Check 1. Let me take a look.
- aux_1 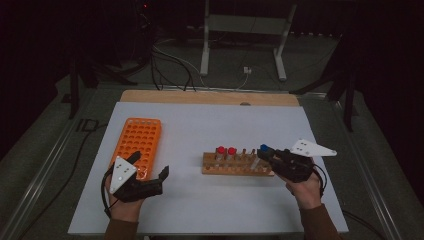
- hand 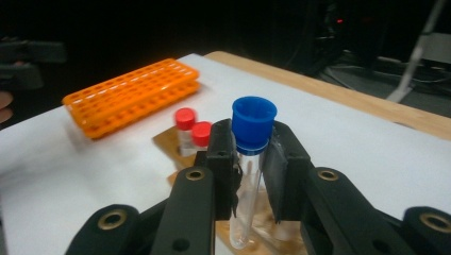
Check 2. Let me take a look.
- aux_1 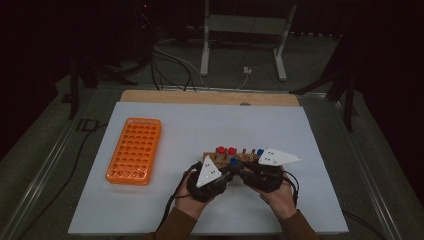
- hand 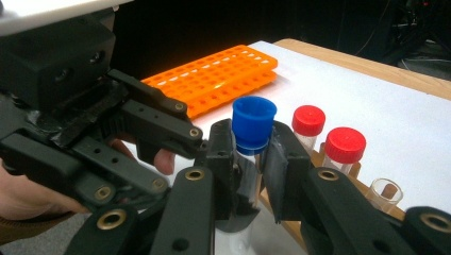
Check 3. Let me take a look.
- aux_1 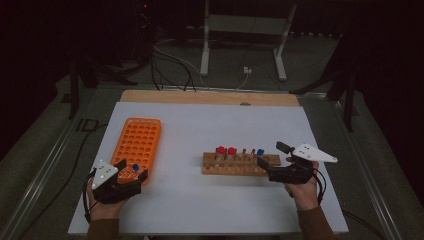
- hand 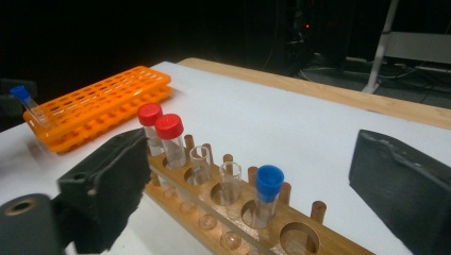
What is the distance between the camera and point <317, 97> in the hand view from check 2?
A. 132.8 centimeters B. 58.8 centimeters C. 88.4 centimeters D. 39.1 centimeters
D
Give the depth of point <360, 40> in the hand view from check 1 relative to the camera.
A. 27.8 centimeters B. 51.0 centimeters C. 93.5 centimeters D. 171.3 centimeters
D
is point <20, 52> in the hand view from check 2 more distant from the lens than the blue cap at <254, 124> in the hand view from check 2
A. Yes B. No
A
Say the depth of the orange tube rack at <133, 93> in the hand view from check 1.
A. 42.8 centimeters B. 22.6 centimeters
A
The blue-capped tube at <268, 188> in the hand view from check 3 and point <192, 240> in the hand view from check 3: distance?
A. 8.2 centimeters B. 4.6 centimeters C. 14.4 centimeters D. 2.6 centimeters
C
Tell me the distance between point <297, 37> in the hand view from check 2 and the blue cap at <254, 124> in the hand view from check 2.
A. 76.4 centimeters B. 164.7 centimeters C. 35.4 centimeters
B
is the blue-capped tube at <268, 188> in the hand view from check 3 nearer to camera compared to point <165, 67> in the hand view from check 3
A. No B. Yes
B
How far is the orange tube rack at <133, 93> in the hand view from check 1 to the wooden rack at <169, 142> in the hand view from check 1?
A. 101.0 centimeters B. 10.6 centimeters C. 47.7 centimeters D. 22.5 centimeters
D
